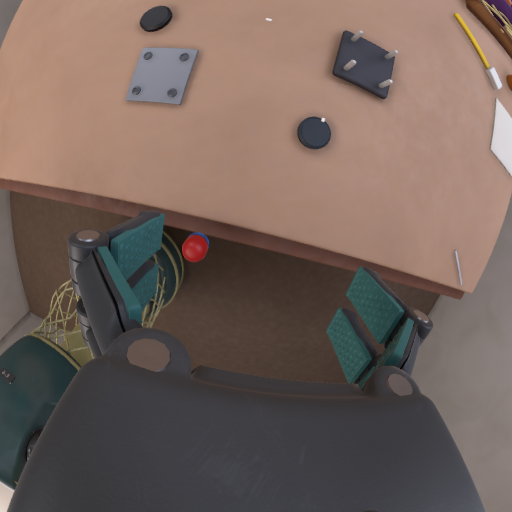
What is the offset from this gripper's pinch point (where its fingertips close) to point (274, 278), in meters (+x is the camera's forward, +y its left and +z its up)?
(1.304, -0.117, -0.128)

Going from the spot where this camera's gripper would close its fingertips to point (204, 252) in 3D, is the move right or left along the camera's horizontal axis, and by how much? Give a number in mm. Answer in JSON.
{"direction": "left", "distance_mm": 104}

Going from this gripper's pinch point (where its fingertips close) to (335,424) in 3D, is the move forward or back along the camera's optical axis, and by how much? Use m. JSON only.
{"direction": "back", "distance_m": 0.099}

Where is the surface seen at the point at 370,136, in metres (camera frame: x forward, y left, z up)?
(0.428, -0.262, 0.274)

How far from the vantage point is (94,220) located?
1.235 m

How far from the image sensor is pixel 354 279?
0.126m

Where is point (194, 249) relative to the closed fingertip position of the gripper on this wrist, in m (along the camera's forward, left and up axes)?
(0.315, 0.122, 0.027)

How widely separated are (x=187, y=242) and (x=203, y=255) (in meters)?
0.042

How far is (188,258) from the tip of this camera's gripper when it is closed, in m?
0.353

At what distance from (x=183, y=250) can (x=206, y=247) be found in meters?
0.049

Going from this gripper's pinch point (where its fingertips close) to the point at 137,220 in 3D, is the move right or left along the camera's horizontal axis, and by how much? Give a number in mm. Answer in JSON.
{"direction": "left", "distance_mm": 52}

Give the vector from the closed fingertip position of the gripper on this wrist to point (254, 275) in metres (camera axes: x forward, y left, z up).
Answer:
(1.292, 0.009, -0.108)

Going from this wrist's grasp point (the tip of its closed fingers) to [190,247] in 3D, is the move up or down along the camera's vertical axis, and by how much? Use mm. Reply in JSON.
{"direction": "up", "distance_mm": 31}

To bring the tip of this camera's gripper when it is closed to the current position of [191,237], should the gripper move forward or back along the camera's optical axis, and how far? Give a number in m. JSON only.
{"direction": "forward", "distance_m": 0.328}

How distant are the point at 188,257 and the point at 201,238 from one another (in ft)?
0.158

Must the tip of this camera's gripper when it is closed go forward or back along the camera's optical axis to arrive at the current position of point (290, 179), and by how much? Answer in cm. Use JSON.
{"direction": "forward", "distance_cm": 34.1}

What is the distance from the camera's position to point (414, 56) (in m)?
0.326

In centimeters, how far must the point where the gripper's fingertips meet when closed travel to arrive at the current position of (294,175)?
39.5

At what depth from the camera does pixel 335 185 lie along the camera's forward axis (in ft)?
1.560

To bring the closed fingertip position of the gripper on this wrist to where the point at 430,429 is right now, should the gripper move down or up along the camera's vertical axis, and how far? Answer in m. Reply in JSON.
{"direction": "down", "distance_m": 0.022}
